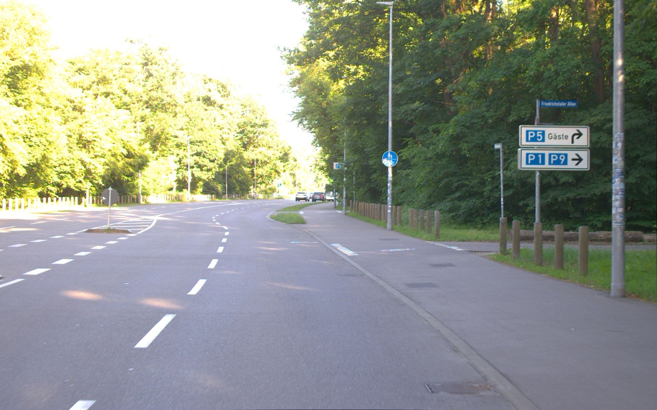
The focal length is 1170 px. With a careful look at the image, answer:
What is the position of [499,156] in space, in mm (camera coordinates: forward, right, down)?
(42133, 6218, -1593)

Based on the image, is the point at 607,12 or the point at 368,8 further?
the point at 368,8

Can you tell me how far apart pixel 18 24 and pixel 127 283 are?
54.7 metres

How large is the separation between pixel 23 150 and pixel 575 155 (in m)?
49.4

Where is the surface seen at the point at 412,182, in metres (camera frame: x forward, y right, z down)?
(54.53, 4.00, -0.83)

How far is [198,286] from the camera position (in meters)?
19.2

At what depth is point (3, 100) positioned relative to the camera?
2678 inches

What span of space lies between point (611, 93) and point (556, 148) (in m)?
18.3

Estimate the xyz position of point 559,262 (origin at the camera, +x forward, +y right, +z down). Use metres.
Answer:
(23.14, 4.60, 1.21)

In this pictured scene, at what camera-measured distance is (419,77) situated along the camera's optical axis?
5129cm

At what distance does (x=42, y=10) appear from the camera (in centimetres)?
7157

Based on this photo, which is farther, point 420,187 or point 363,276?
point 420,187

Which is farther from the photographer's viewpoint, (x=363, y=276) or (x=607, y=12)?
(x=607, y=12)

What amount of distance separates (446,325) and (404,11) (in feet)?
137

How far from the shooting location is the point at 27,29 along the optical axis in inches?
2874

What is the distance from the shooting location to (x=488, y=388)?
942 cm

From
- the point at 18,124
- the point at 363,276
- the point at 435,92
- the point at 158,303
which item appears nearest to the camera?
the point at 158,303

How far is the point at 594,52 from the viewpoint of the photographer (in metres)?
43.5

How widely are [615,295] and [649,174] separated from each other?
2308cm

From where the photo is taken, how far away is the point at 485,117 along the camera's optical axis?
42157 millimetres

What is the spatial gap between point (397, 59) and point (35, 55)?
2434cm

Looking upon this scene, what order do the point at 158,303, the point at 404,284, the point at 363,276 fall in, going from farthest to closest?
the point at 363,276, the point at 404,284, the point at 158,303

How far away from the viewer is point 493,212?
4365cm
